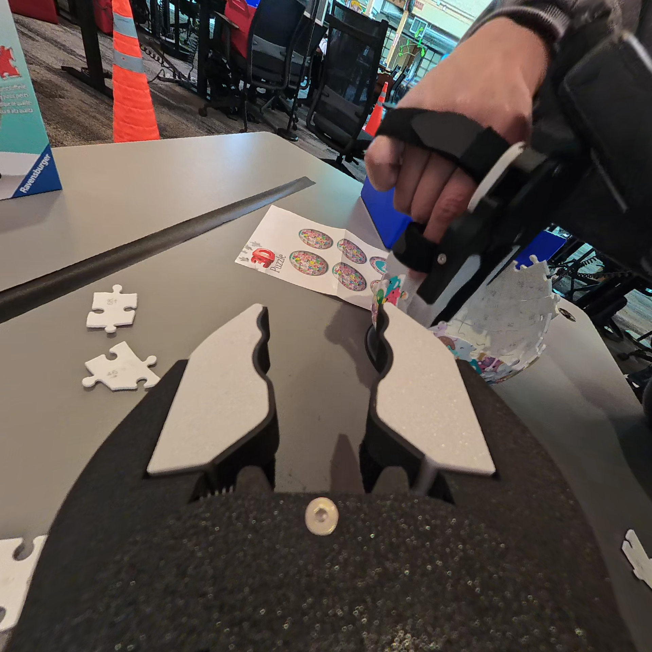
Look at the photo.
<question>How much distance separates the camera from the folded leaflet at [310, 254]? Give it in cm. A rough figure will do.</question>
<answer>approx. 32 cm</answer>
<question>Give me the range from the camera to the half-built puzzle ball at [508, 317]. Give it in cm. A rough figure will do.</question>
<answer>approx. 23 cm</answer>
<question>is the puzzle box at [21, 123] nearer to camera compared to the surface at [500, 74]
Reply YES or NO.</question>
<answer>NO</answer>
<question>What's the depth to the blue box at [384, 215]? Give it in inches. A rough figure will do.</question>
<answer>approx. 17 in</answer>
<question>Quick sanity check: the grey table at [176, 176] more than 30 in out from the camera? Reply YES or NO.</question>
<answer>NO</answer>
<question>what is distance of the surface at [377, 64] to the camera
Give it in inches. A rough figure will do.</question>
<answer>approx. 62 in</answer>
